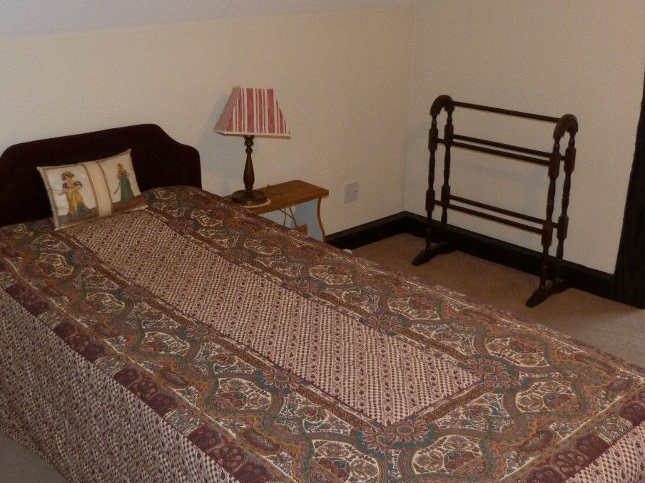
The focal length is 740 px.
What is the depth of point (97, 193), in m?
2.490
